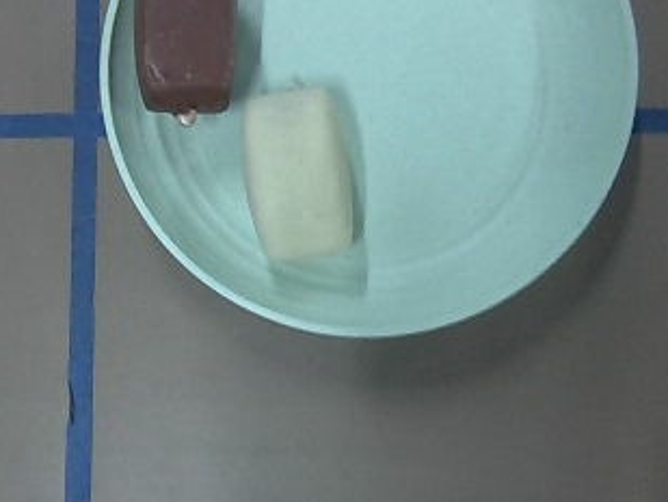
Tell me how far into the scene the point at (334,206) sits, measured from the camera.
Somewhere near 14.7 in.

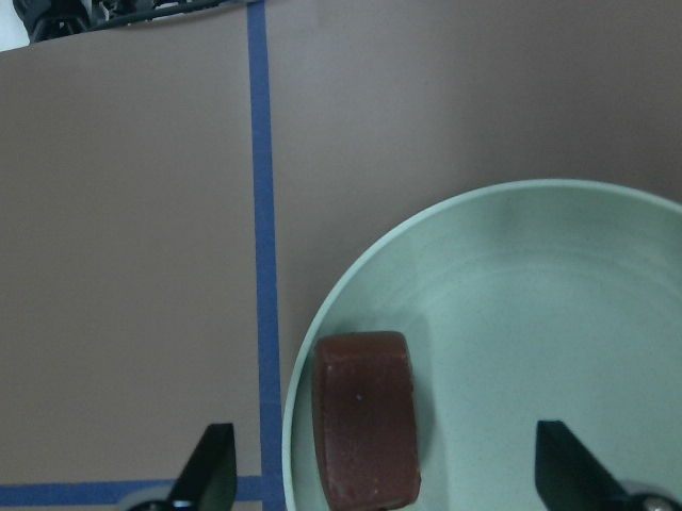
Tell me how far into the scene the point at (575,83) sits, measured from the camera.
Somewhere near 8.7 in.

